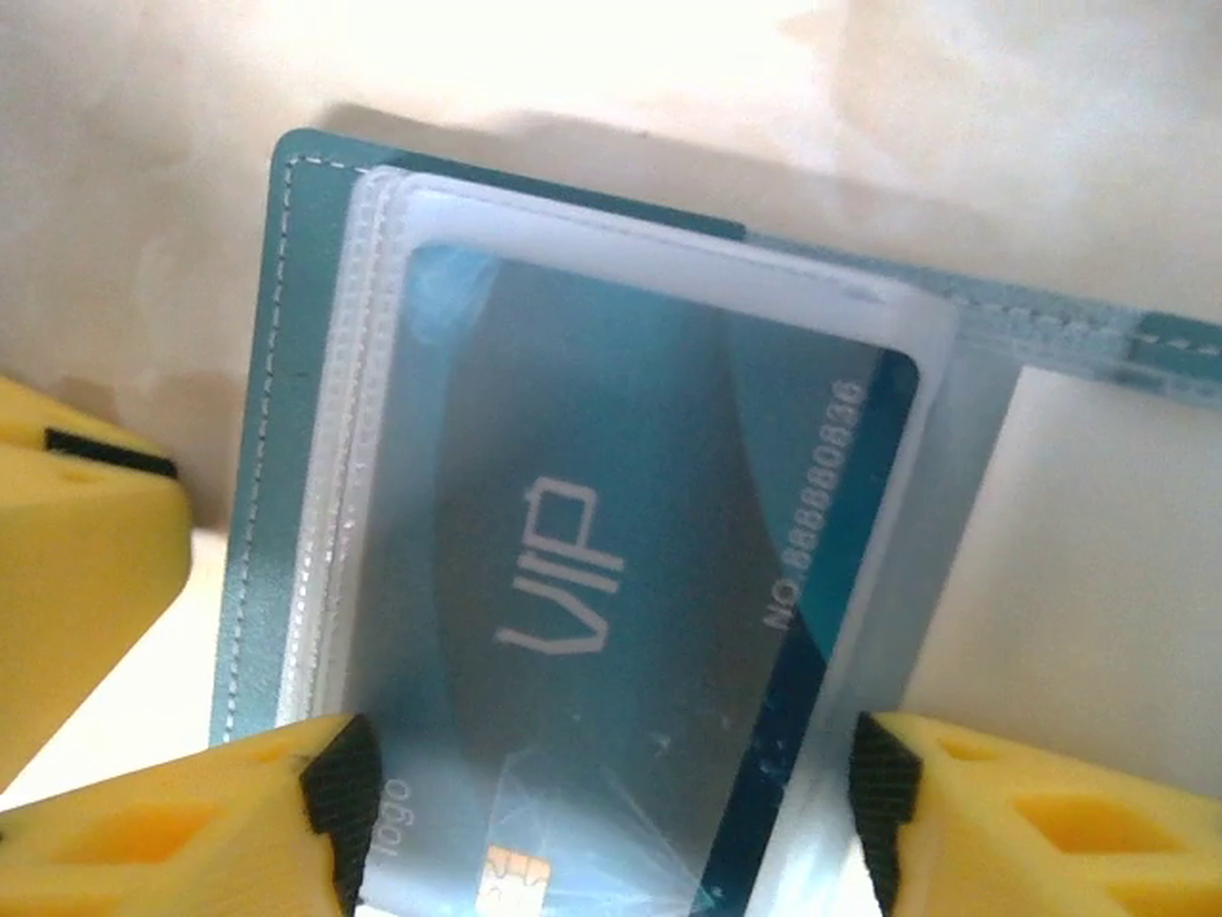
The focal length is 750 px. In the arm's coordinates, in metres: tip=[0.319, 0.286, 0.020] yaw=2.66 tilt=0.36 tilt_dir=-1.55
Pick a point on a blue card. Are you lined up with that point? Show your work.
Blue card: at (611, 575)
Going straight down, the gripper lands at: (616, 750)
Gap right in the image ~ 0.000 m
Gap up in the image ~ 0.025 m
Image right, in the arm's axes = (cos(yaw), sin(yaw)) = (cos(2.66), sin(2.66)) = (-0.886, 0.463)
Image up, in the arm's axes = (-sin(yaw), cos(yaw)) = (-0.463, -0.886)
Move = gap right * image right + gap up * image up = 0.000 * (-0.886, 0.463) + 0.025 * (-0.463, -0.886) = (-0.012, -0.022) m
Target = tip + move = (0.319, 0.286) + (-0.012, -0.022) = (0.307, 0.264) m
Length of the move = sqrt((-0.012)**2 + (-0.022)**2) = 0.025 m
Lined up (within 0.02 m)? 0.025 >= 0.02, so no
